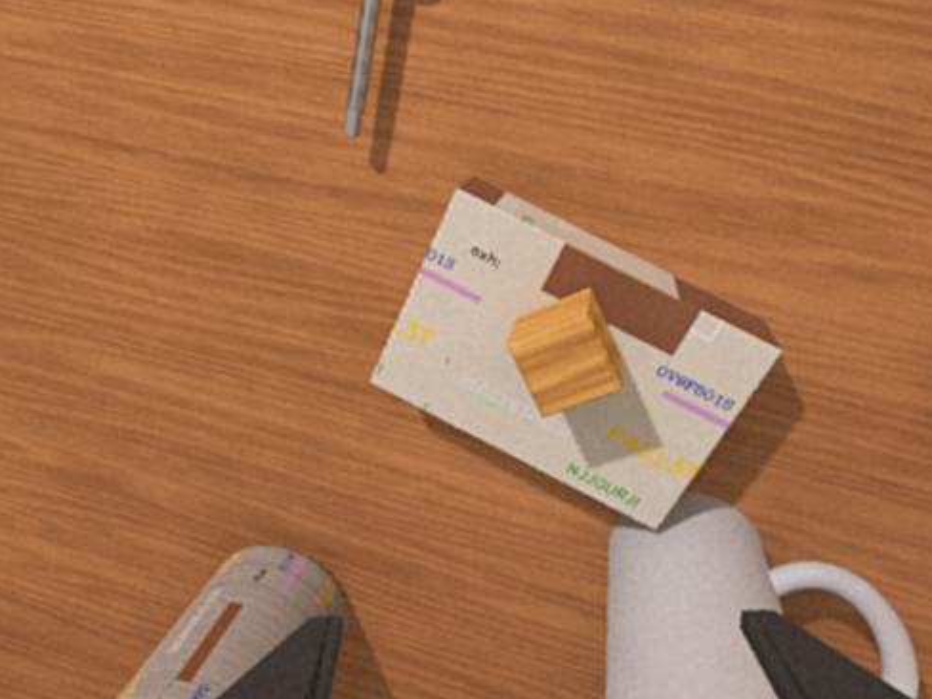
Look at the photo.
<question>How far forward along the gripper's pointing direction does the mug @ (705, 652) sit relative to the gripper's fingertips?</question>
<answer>Estimated 7.3 centimetres.</answer>
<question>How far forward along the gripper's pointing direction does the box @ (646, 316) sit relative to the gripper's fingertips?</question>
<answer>Estimated 12.9 centimetres.</answer>
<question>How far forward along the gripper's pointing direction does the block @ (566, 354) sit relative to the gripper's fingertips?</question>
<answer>Estimated 10.6 centimetres.</answer>
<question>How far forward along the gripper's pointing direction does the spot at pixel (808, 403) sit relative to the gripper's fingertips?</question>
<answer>Estimated 14.8 centimetres.</answer>
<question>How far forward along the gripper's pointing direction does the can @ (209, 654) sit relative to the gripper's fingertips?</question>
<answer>Estimated 13.2 centimetres.</answer>
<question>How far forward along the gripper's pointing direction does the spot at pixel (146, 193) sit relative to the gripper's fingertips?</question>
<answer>Estimated 20.5 centimetres.</answer>
